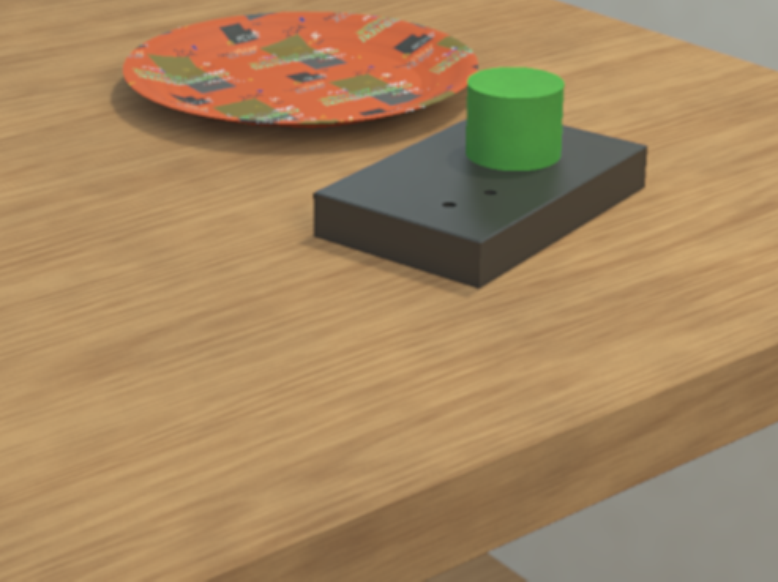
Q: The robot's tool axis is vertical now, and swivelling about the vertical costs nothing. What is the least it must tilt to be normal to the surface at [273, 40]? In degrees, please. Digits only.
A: 21
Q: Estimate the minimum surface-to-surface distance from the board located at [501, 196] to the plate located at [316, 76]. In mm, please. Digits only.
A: 24
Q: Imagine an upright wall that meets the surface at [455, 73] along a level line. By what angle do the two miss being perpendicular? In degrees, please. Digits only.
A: 24
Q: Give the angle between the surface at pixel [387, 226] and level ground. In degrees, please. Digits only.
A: 90
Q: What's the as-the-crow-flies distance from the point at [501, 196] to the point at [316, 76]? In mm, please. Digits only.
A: 165
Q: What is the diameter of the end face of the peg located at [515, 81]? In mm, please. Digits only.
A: 31
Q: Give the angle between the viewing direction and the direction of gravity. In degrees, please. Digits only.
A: 64
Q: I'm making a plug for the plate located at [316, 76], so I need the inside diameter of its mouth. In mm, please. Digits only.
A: 133
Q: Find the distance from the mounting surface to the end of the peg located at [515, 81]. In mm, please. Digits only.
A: 25
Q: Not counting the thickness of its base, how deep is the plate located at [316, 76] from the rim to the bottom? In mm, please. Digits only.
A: 9
